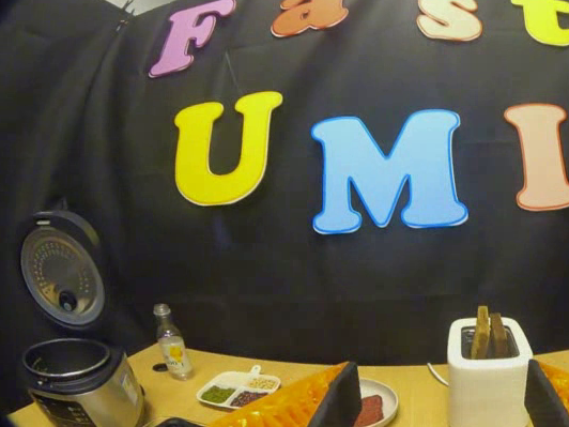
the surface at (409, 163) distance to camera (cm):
75.7
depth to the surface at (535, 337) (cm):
61.3
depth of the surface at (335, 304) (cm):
80.8
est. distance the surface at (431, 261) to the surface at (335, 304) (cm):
26.6
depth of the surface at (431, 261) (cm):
72.6
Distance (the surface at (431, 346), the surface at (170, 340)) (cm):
63.5
